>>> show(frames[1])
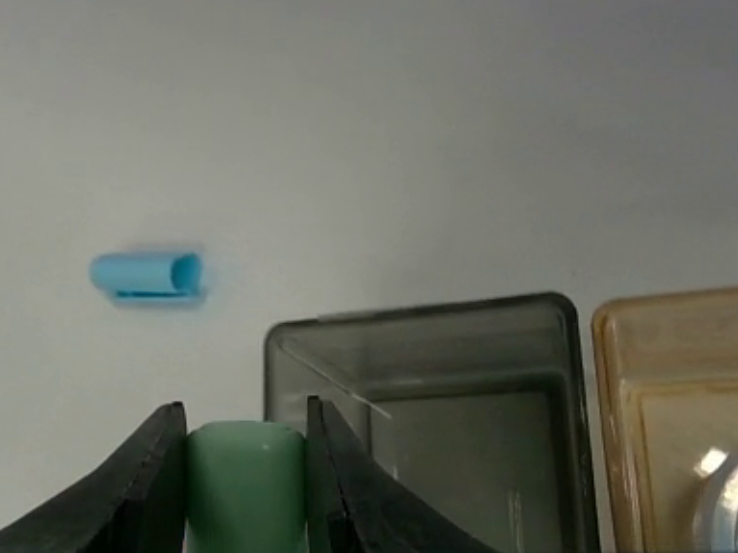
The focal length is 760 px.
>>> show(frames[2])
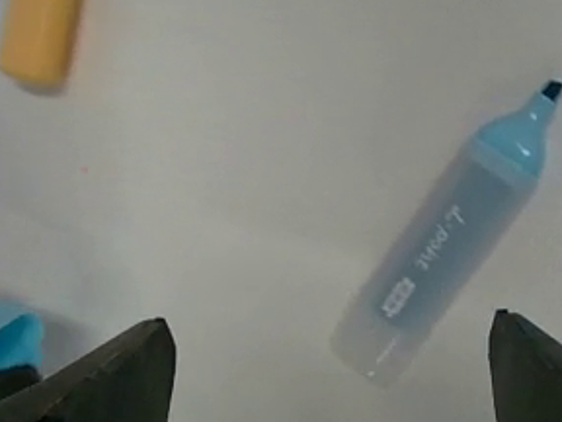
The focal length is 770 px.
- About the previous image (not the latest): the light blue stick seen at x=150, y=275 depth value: 28.4 centimetres
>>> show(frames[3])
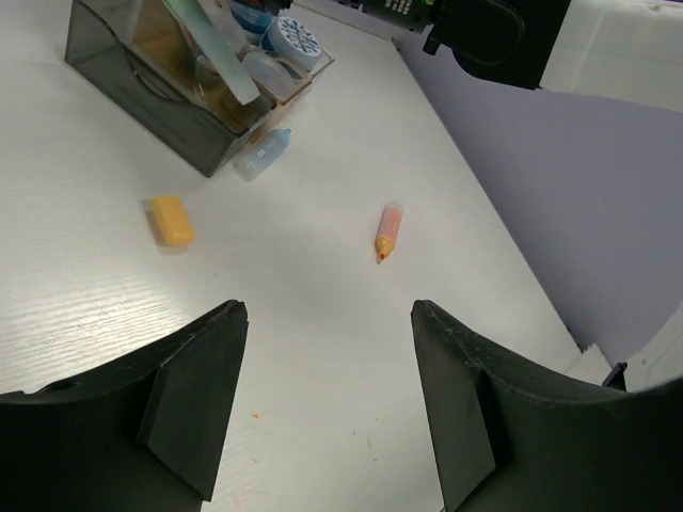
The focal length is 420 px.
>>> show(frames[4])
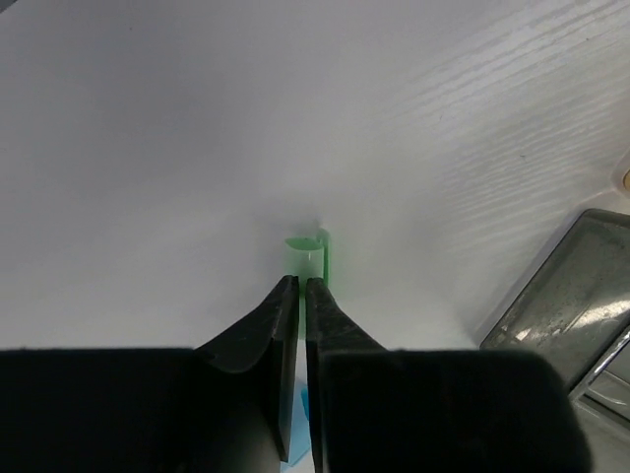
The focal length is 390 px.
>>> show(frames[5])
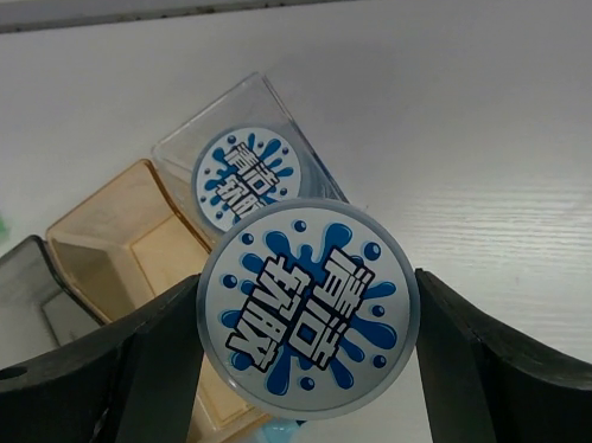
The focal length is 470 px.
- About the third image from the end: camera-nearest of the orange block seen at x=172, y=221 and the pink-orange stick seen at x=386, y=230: the orange block
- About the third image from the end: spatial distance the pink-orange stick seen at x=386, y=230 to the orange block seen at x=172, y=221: 25.6 centimetres
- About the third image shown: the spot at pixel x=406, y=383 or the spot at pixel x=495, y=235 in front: the spot at pixel x=406, y=383
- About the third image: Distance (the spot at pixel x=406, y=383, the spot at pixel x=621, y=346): 49.7 centimetres
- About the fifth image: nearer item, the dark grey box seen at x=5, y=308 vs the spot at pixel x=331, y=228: the spot at pixel x=331, y=228
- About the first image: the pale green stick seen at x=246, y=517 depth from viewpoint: 11.9 centimetres
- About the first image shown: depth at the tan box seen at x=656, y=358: 18.4 centimetres
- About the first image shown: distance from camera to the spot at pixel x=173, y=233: 31.0 centimetres
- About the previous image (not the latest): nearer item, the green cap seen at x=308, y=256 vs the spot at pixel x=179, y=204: the green cap seen at x=308, y=256
